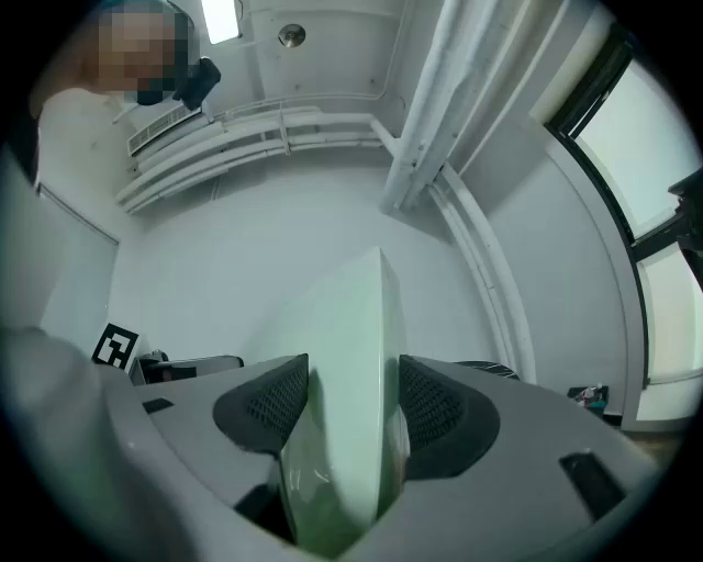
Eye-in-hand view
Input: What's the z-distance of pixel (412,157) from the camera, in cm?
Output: 84.5 cm from the camera.
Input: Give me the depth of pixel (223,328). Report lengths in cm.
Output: The camera is 96.6 cm from pixel (223,328).
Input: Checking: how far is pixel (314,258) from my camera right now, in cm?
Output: Roughly 118.2 cm from the viewpoint.
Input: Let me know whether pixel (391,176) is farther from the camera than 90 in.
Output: Nope.
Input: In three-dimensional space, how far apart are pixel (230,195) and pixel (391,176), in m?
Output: approx 1.516 m
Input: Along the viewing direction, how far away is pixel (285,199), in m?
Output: 1.342 m.
